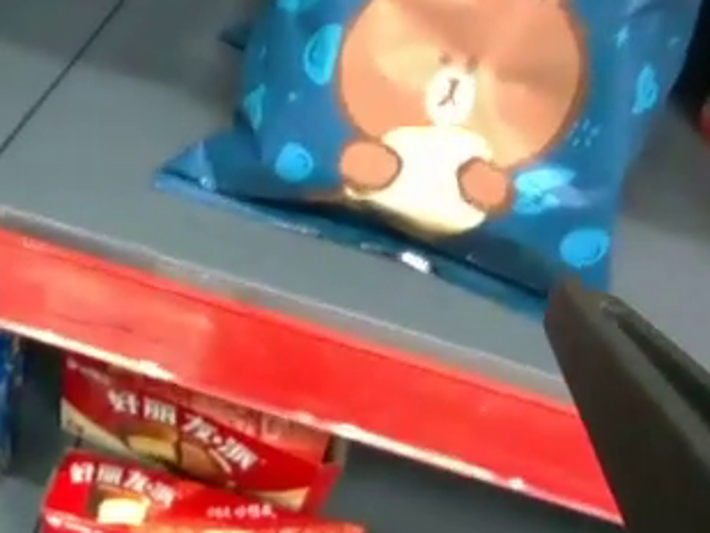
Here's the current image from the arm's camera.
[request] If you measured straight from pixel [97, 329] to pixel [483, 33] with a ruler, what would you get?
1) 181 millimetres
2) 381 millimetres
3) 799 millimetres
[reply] 1) 181 millimetres
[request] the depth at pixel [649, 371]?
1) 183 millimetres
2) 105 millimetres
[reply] 2) 105 millimetres
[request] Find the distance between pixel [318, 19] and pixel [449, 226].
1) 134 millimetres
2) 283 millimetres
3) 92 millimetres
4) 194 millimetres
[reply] 3) 92 millimetres
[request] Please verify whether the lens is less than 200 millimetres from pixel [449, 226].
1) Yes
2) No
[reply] 2) No
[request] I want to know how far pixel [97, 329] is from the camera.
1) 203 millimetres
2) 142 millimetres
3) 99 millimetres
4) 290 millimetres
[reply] 4) 290 millimetres
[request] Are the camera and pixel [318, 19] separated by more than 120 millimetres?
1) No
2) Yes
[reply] 2) Yes
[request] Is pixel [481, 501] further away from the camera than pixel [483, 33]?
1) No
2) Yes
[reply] 2) Yes
